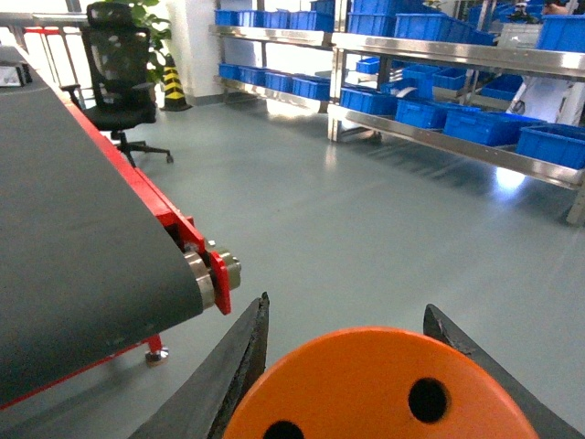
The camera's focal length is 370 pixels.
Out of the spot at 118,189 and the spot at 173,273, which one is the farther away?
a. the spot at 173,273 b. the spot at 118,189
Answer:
b
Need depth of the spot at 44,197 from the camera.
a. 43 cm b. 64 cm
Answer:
b
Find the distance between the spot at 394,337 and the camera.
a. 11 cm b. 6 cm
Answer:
b
